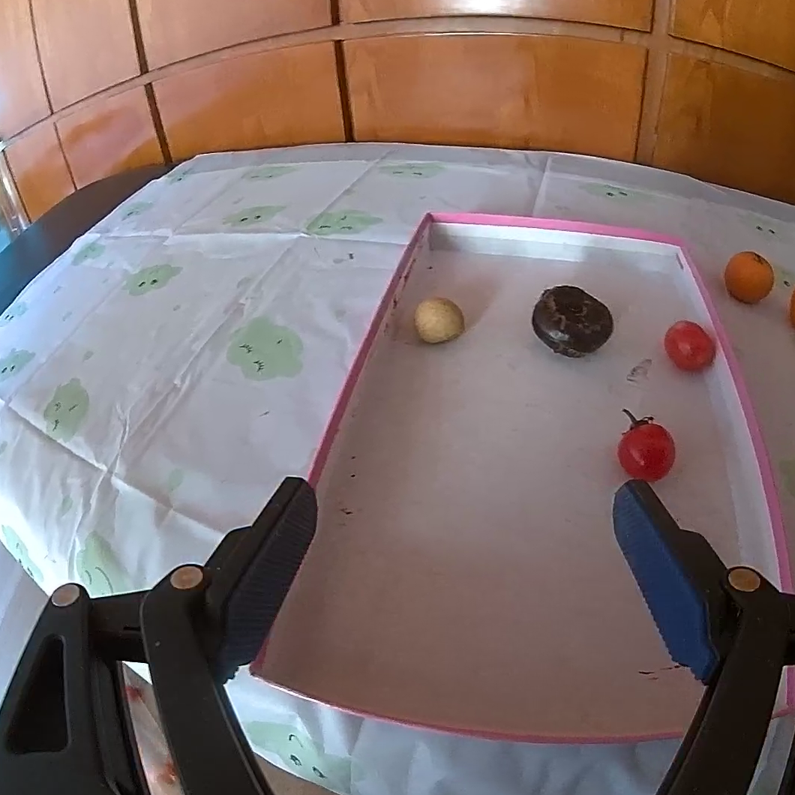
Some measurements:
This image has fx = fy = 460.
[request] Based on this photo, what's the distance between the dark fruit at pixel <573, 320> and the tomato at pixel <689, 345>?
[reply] Around 6.8 cm, point to point.
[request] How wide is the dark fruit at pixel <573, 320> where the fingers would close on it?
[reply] Best guess: 4.3 cm.
